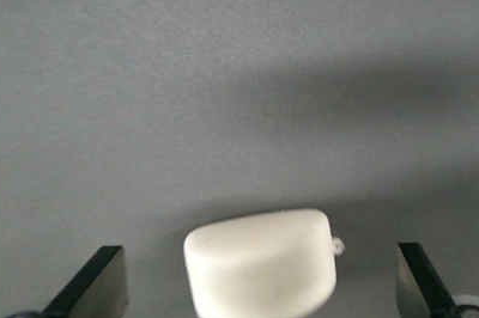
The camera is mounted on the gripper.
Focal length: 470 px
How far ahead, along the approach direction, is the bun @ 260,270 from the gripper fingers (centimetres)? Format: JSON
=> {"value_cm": 1.8}
